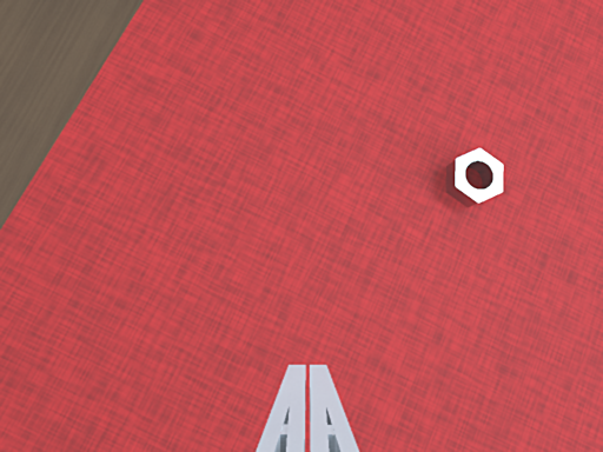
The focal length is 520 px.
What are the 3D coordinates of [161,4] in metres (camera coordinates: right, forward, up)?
(-0.076, 0.282, 0.121)

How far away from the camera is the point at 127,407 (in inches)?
9.60

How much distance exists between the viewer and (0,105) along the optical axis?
0.262 meters

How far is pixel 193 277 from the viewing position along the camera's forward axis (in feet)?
0.848

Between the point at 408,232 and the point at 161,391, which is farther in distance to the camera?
the point at 408,232

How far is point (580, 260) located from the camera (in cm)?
28.5

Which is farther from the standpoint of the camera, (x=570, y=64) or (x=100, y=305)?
(x=570, y=64)

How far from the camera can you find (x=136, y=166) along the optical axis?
0.265 m

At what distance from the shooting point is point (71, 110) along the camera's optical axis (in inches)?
10.47

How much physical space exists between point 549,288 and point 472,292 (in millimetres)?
44

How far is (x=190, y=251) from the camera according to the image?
0.260 m

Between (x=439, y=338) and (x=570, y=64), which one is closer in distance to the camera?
(x=439, y=338)

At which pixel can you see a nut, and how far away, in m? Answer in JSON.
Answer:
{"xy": [485, 172], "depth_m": 0.280}

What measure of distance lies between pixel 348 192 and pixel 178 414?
0.140 meters

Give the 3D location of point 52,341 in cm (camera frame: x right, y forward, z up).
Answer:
(-11.8, 24.5, -5.5)

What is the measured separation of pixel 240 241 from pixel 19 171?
115mm

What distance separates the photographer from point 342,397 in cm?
25.7

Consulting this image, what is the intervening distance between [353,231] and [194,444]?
130mm
